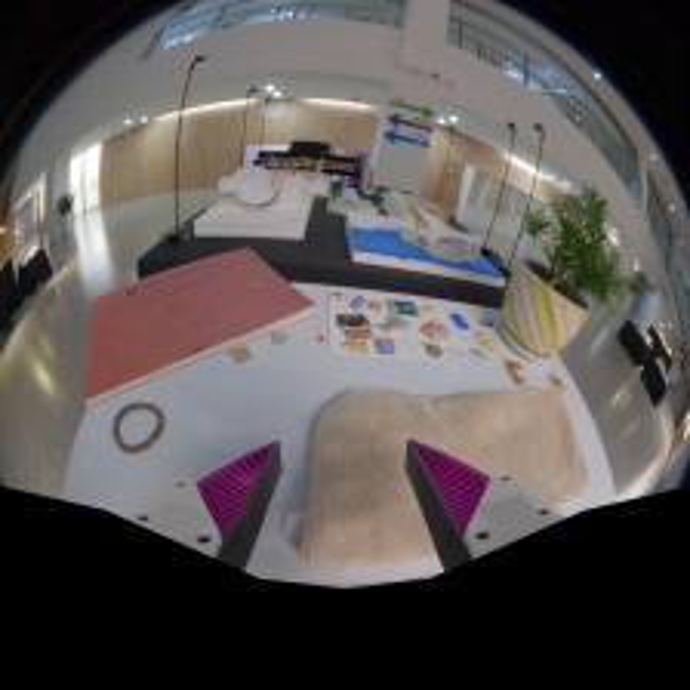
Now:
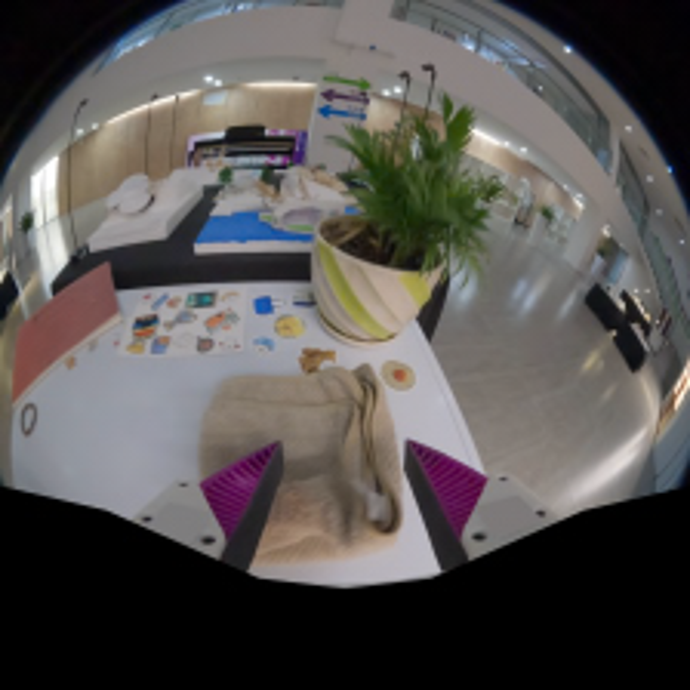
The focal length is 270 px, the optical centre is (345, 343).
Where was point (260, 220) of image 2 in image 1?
[404, 240]
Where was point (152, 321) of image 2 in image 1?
[361, 321]
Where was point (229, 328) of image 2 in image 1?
[446, 337]
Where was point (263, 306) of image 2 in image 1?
[459, 321]
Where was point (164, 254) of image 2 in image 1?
[311, 254]
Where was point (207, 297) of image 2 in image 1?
[407, 306]
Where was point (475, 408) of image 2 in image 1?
hidden
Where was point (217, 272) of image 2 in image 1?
[379, 284]
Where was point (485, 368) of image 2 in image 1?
hidden
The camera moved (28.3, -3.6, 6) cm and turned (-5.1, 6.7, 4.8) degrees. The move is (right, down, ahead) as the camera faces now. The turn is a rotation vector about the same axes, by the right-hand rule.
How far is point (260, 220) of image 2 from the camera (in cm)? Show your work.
Match in image 1: (404, 240)
Lens distortion: too large to triangulate
Estimated depth ≈ 64.1 cm
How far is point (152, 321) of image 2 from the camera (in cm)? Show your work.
Match in image 1: (361, 321)
Lens distortion: too large to triangulate
Estimated depth ≈ 35.2 cm
